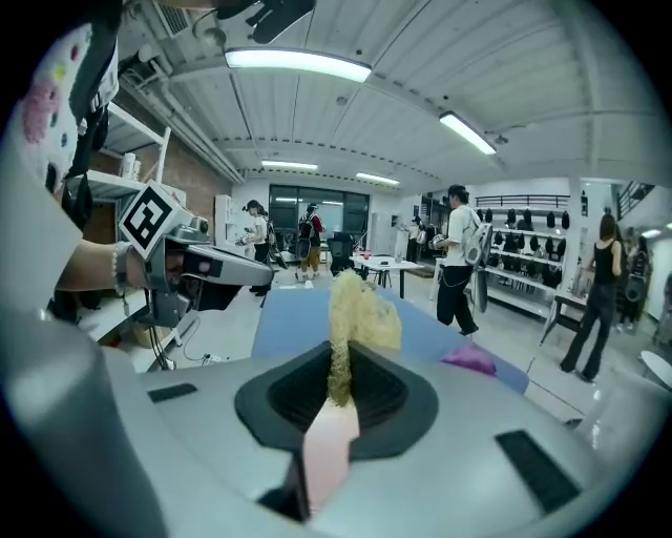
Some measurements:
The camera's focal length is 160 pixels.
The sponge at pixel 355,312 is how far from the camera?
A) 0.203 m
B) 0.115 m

B) 0.115 m

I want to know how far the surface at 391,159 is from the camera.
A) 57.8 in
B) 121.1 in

B) 121.1 in

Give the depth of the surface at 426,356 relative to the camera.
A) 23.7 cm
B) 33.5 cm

B) 33.5 cm

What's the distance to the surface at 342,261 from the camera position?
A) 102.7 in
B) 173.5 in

A) 102.7 in

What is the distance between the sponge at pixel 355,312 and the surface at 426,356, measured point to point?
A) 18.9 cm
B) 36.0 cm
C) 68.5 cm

B) 36.0 cm

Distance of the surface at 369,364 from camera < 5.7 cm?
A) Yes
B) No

B) No

